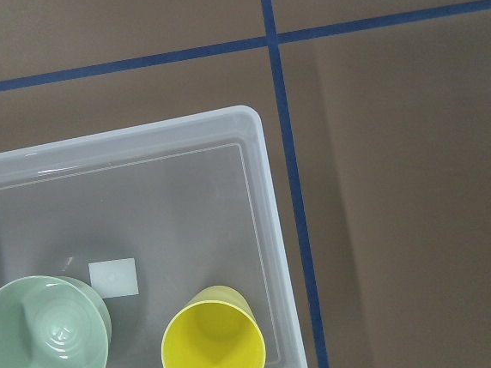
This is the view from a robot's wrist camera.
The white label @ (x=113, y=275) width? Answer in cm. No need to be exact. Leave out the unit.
5
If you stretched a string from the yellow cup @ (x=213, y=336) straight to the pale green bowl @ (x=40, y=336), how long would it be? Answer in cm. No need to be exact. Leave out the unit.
17
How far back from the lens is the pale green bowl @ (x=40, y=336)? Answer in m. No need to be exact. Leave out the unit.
0.39
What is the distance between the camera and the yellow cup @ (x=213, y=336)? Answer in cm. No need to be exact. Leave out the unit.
37
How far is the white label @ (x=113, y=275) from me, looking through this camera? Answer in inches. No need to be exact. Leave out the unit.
15
